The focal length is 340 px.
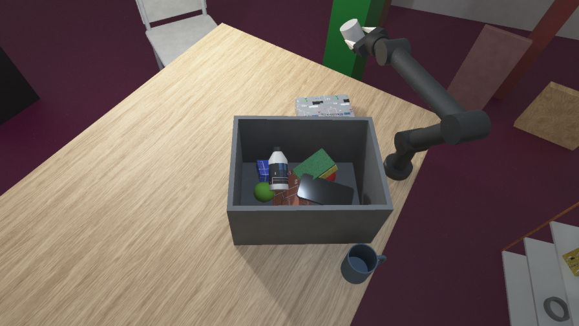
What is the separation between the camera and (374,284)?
1.77 m

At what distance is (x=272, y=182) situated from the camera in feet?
3.09

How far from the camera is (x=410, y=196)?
2.09 metres

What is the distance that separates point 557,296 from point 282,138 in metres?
1.56

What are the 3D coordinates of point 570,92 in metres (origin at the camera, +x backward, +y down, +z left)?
(-2.125, -0.443, -1.778)

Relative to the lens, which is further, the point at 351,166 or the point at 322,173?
the point at 351,166

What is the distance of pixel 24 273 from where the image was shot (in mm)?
891

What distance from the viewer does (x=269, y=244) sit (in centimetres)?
96.9

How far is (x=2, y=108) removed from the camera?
7.161 feet

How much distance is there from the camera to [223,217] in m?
1.01

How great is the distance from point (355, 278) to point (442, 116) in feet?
1.53

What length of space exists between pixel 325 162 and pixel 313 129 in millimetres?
124

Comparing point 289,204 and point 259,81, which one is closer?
point 289,204

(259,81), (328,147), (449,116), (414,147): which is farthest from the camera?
(259,81)

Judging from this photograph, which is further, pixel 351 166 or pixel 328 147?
pixel 351 166

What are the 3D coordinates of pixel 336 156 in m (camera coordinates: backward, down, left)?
(-1.117, -0.023, -0.156)

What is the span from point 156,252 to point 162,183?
22.7 cm

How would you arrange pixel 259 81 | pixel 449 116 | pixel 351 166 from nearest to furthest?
pixel 449 116
pixel 351 166
pixel 259 81

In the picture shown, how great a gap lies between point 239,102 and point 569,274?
1.57 metres

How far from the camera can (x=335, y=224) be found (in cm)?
87.0

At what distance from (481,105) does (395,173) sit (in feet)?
5.23

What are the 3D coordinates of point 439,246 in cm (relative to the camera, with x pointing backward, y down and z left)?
(-191.2, 47.2, -85.1)

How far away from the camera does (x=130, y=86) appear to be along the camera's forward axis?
2.49 metres
